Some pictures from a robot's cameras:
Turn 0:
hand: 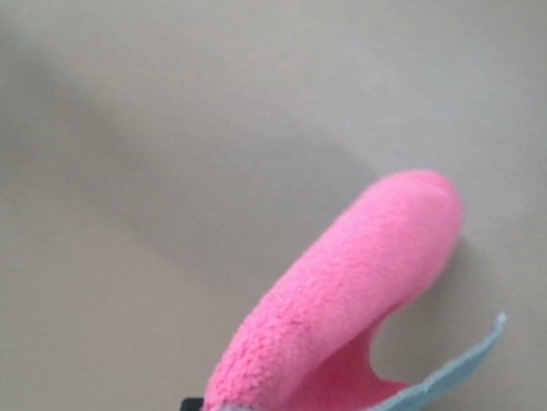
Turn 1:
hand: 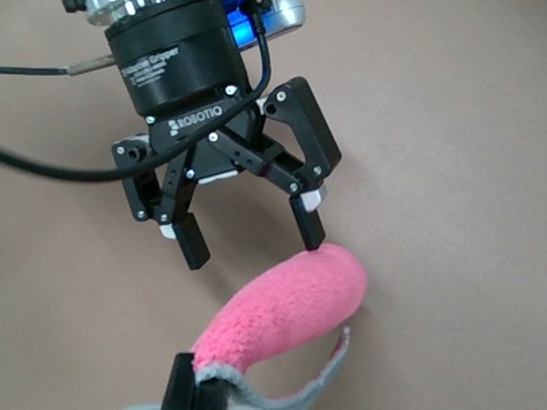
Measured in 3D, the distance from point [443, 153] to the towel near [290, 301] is 38.0 cm.
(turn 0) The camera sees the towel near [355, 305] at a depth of 19.7 cm.
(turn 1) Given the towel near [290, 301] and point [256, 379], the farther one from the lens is point [256, 379].
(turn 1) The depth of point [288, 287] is 19.6 cm.
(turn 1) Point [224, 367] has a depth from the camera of 14.8 cm.
